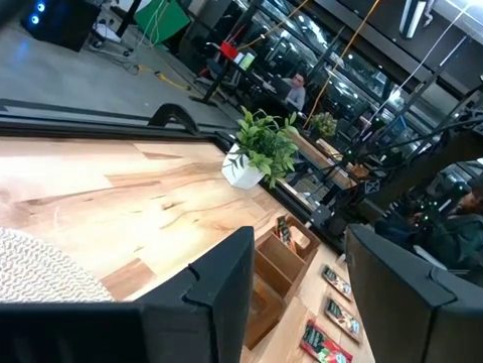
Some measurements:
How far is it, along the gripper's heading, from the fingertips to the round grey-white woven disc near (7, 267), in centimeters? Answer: Only counting the approach direction, the round grey-white woven disc near (7, 267) is forward of the fingertip plane by 10.1 centimeters.
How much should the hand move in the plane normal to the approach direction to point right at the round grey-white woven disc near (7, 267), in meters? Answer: Aligning the claw with the round grey-white woven disc near (7, 267) in the gripper's frame takes 0.201 meters to the left and 0.080 meters down.
